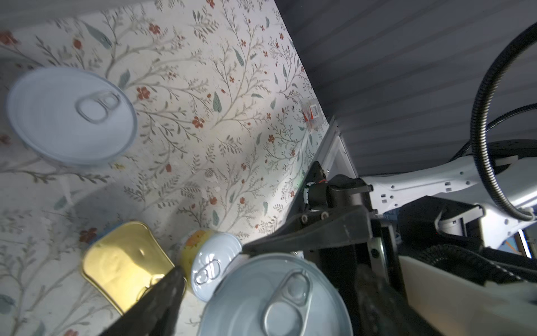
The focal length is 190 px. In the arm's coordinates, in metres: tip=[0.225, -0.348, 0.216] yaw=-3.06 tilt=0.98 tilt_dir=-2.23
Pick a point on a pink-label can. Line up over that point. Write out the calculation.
Pink-label can: pixel (276, 299)
Where the gripper would land: (267, 277)
Offset right in the image ≈ 0.002 m
Offset up in the image ≈ -0.009 m
Image right, in the arm's axes = (cos(yaw), sin(yaw)) = (cos(-3.06), sin(-3.06)) = (-0.997, -0.082)
Image up, in the arm's axes = (-sin(yaw), cos(yaw)) = (0.082, -0.997)
Move = offset right × image right + offset up × image up = 0.002 × (-0.997, -0.082) + (-0.009) × (0.082, -0.997) = (-0.003, 0.009) m
New position = tip + move = (0.225, -0.348) + (-0.003, 0.009) = (0.222, -0.339) m
Length of the move = √((-0.003)² + 0.009²) = 0.009 m
Lined up to begin with (within 0.02 m)? 0.009 < 0.02, so yes
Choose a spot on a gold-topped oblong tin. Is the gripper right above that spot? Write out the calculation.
Gold-topped oblong tin: pixel (121, 261)
Where the gripper would land: (267, 277)
Offset right in the image ≈ -0.034 m
Offset up in the image ≈ -0.012 m (as if seen from straight overhead; perspective puts the point's pixel above the landing spot)
Image right, in the arm's axes = (cos(yaw), sin(yaw)) = (cos(-3.06), sin(-3.06)) = (-0.997, -0.082)
Image up, in the arm's axes = (-sin(yaw), cos(yaw)) = (0.082, -0.997)
Move = offset right × image right + offset up × image up = -0.034 × (-0.997, -0.082) + (-0.012) × (0.082, -0.997) = (0.033, 0.015) m
New position = tip + move = (0.225, -0.348) + (0.033, 0.015) = (0.258, -0.333) m
Length of the move = √(0.033² + 0.015²) = 0.036 m
Lined up (within 0.02 m)? 0.036 ≥ 0.02, so no
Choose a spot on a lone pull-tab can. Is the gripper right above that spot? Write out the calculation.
Lone pull-tab can: pixel (69, 116)
Where the gripper would land: (267, 277)
Offset right in the image ≈ -0.083 m
Offset up in the image ≈ 0.099 m
Image right, in the arm's axes = (cos(yaw), sin(yaw)) = (cos(-3.06), sin(-3.06)) = (-0.997, -0.082)
Image up, in the arm's axes = (-sin(yaw), cos(yaw)) = (0.082, -0.997)
Move = offset right × image right + offset up × image up = -0.083 × (-0.997, -0.082) + 0.099 × (0.082, -0.997) = (0.091, -0.092) m
New position = tip + move = (0.225, -0.348) + (0.091, -0.092) = (0.316, -0.440) m
Length of the move = √(0.091² + (-0.092)²) = 0.129 m
Lined up (within 0.02 m)? 0.129 ≥ 0.02, so no
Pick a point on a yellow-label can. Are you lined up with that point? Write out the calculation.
Yellow-label can: pixel (209, 261)
Where the gripper would land: (267, 277)
Offset right in the image ≈ 0.048 m (as if seen from straight overhead; perspective puts the point's pixel left of the landing spot)
Offset up in the image ≈ -0.025 m (as if seen from straight overhead; perspective puts the point's pixel above the landing spot)
Image right, in the arm's axes = (cos(yaw), sin(yaw)) = (cos(-3.06), sin(-3.06)) = (-0.997, -0.082)
Image up, in the arm's axes = (-sin(yaw), cos(yaw)) = (0.082, -0.997)
Move = offset right × image right + offset up × image up = 0.048 × (-0.997, -0.082) + (-0.025) × (0.082, -0.997) = (-0.050, 0.021) m
New position = tip + move = (0.225, -0.348) + (-0.050, 0.021) = (0.175, -0.327) m
Length of the move = √((-0.050)² + 0.021²) = 0.054 m
Lined up (within 0.02 m)? 0.054 ≥ 0.02, so no
